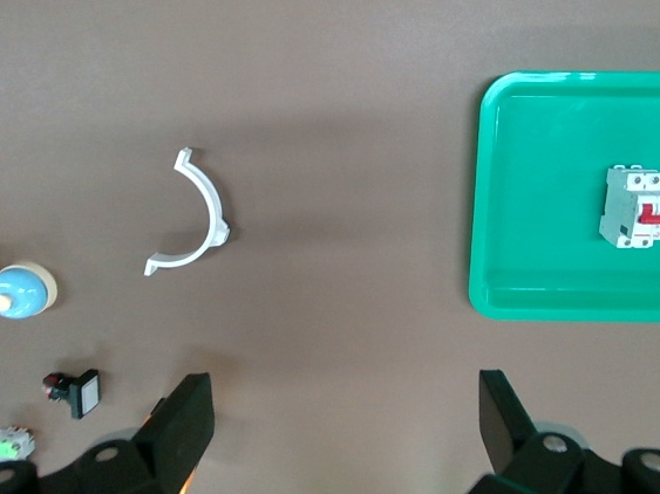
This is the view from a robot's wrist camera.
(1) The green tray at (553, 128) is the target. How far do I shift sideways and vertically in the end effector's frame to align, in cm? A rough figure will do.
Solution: right: 20 centimetres and up: 11 centimetres
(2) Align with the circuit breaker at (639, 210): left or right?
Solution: right
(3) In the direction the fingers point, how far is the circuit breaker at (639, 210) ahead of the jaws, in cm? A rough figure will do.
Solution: approx. 26 centimetres
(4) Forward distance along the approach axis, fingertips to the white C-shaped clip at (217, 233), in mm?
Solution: approx. 331 millimetres
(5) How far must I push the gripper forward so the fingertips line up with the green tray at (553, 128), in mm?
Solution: approx. 317 millimetres
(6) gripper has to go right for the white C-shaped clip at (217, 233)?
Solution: no
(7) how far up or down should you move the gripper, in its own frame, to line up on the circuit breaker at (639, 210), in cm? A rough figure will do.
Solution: up: 3 centimetres
